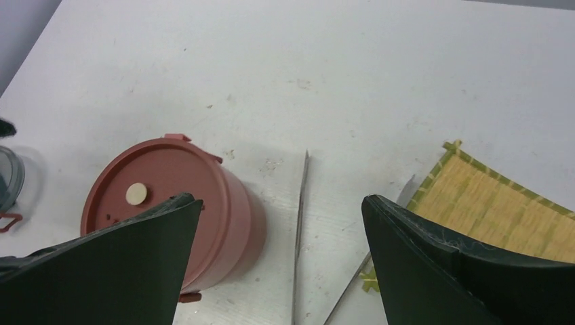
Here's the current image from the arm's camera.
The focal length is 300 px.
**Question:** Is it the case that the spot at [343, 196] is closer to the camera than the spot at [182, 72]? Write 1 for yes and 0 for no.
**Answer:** 1

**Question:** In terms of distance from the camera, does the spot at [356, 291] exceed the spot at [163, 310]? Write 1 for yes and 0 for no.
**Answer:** 1

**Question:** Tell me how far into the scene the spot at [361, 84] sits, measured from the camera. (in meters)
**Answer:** 0.456

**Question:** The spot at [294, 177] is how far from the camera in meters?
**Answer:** 0.427

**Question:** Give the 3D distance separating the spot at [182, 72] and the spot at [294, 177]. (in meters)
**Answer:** 0.287

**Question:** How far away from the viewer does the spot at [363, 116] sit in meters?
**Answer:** 0.439

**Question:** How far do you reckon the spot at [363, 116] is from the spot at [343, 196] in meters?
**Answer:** 0.126

